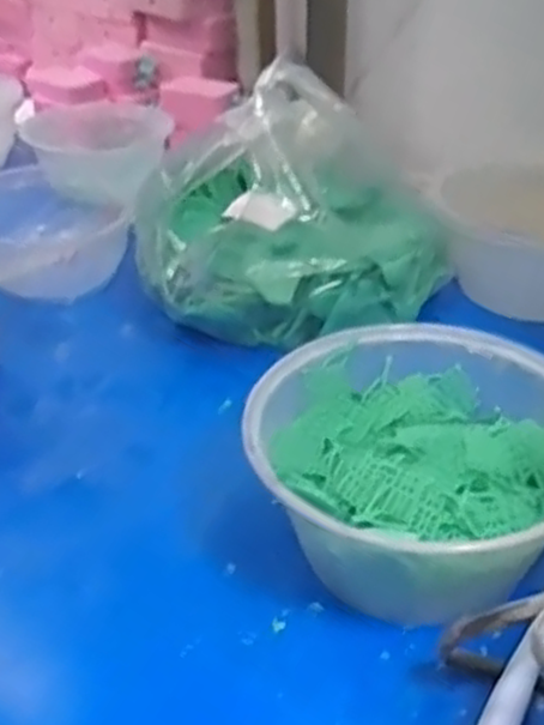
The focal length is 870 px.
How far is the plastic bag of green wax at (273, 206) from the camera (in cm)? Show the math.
Endpoints: (230, 108), (410, 321)
Real size ≈ 18.8 cm
Size in pixels = √((410 − 230)² + (321 − 108)²) = 279 px
Distance from the camera = focal length × real size ÷ size in pixels = 870 × 18.8 ÷ 279 = 58.6 cm
